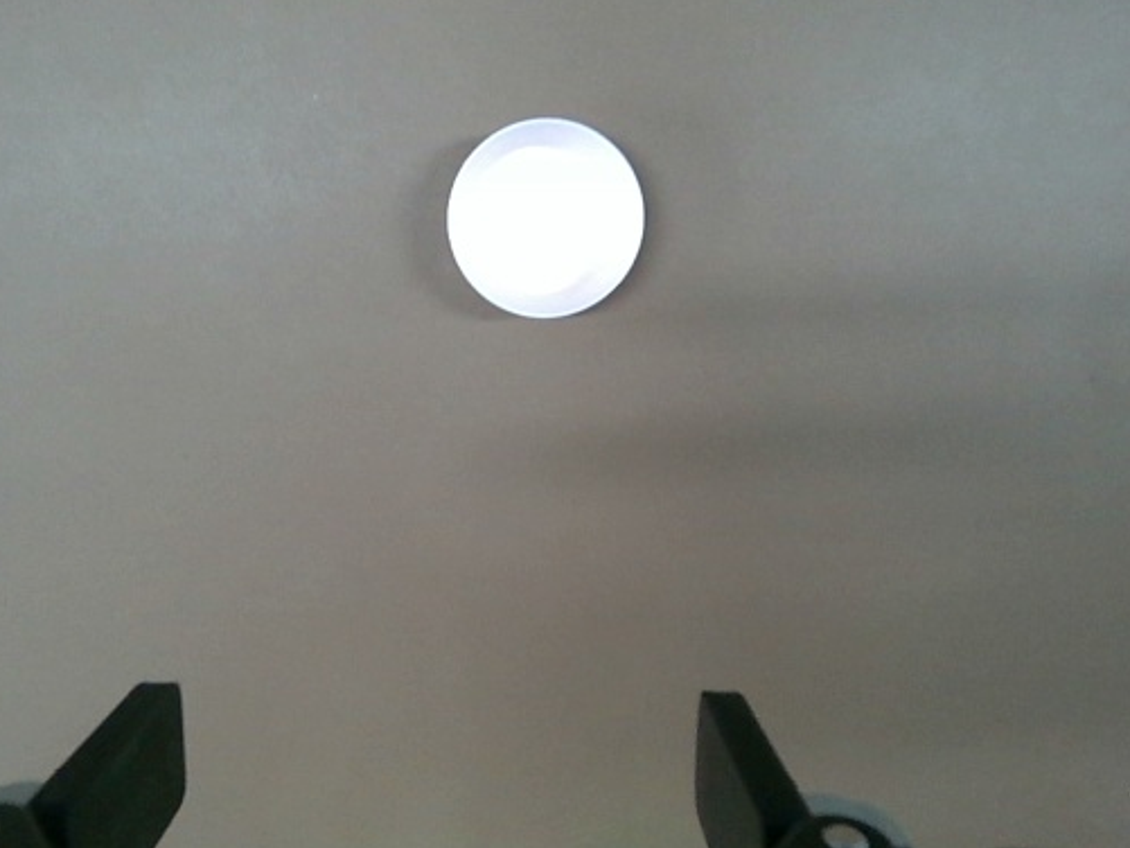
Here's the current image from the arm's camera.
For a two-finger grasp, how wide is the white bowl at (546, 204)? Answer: 122 mm
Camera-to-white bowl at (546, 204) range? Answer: 563 mm
